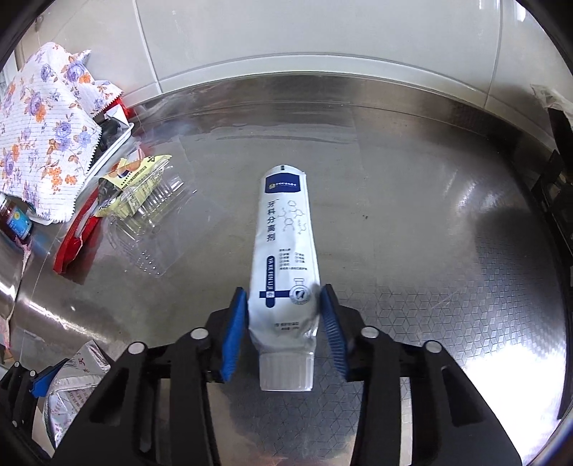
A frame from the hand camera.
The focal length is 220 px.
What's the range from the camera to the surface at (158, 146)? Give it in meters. 0.271 m
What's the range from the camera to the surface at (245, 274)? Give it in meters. 0.143 m
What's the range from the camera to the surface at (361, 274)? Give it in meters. 0.136 m
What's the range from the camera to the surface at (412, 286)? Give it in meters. 0.126 m
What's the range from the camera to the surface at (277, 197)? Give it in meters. 0.163 m
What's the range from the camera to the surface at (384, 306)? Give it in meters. 0.121 m
